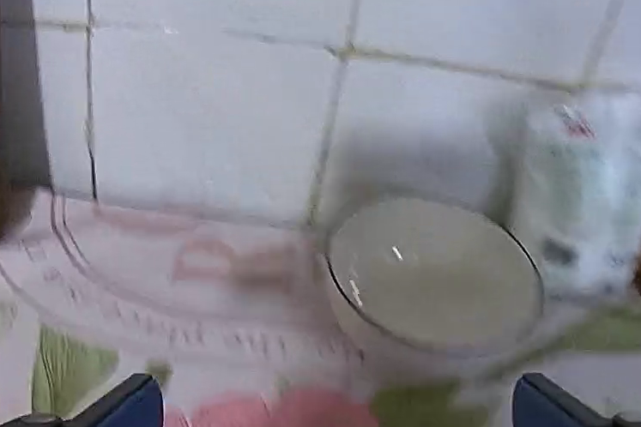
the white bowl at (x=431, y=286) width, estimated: 11.8cm
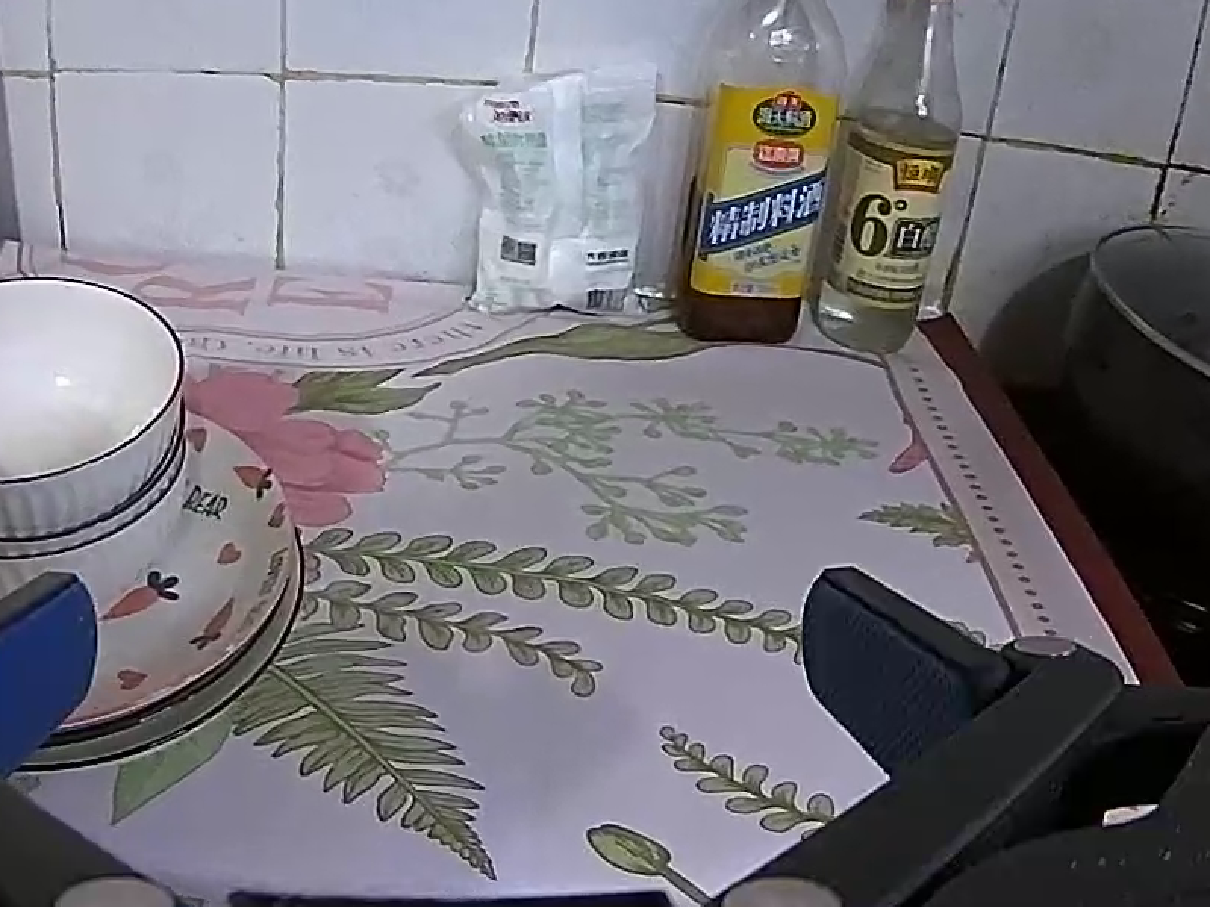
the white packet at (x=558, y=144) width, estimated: 9.5cm
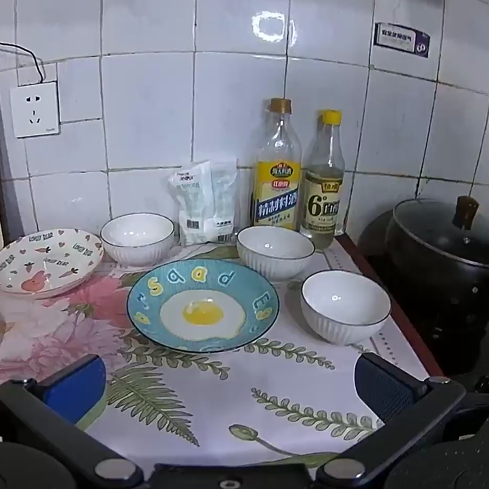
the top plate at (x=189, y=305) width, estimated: 19.8cm
